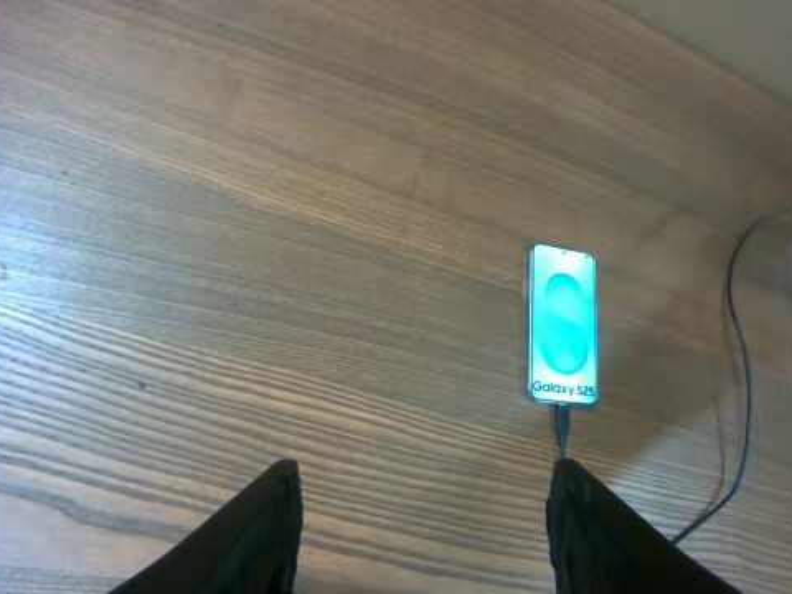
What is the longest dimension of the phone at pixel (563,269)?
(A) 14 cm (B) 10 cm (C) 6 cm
A
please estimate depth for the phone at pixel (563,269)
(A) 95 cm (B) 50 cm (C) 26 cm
B
